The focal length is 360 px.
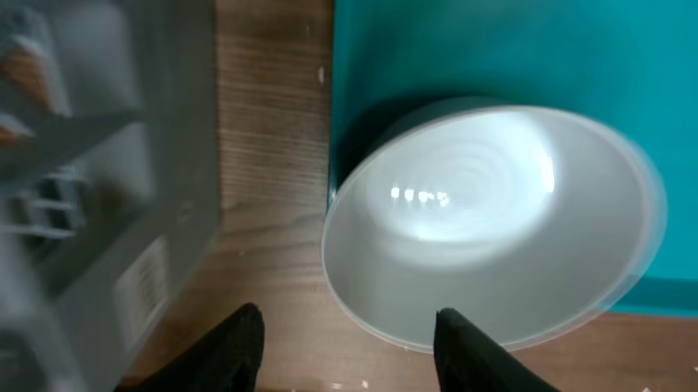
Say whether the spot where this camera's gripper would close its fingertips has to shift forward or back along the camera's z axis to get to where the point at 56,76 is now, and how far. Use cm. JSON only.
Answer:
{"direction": "back", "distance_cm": 2.2}

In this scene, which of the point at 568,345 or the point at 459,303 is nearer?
the point at 459,303

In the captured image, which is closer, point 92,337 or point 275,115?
point 92,337

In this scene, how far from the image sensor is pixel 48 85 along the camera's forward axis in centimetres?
7.2

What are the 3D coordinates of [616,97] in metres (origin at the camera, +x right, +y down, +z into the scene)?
(0.110, -0.041, 0.145)

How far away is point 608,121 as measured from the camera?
0.15m

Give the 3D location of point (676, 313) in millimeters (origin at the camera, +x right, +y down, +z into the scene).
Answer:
(180, 64, 194)

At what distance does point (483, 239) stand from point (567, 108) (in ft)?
0.24

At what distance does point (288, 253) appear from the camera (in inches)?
8.06

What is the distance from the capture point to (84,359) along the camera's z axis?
0.10 metres

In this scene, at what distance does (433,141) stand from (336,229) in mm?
56

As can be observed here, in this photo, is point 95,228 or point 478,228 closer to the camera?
point 95,228

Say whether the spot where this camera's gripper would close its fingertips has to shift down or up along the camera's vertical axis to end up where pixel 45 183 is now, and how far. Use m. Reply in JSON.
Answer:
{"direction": "up", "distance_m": 0.037}

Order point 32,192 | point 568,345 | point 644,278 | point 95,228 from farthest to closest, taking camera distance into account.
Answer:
point 568,345
point 644,278
point 95,228
point 32,192

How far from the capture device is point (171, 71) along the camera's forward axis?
0.379 ft

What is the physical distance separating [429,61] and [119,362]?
15.5cm

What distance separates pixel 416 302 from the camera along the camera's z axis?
7.02 inches

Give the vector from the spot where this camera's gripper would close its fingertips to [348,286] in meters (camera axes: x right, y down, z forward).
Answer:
(0.000, 0.006, 0.059)

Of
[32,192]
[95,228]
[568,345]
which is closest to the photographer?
[32,192]

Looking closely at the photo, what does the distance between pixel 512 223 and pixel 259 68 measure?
0.457 ft

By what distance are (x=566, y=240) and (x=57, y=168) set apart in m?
0.18

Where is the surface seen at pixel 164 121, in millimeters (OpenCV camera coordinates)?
(-61, -25, 116)

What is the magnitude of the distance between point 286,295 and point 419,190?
4.47 inches

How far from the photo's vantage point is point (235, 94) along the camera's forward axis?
15.5 centimetres

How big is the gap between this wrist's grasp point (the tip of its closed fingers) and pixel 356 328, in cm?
15.5

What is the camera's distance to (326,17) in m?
0.14

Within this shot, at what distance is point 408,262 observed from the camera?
18.8cm
